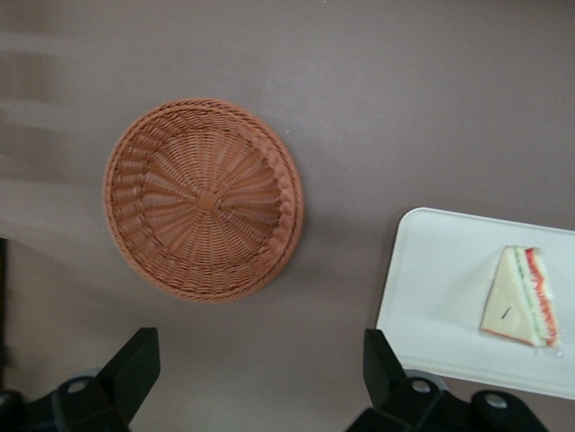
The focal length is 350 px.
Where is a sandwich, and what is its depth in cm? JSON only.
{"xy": [524, 298], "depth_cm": 53.3}
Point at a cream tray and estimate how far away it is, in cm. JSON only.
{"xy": [430, 289], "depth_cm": 54.3}
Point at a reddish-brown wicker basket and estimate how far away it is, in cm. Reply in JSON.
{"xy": [204, 201], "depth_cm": 53.5}
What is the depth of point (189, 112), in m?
0.477
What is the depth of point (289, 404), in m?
0.606
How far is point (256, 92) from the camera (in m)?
0.510
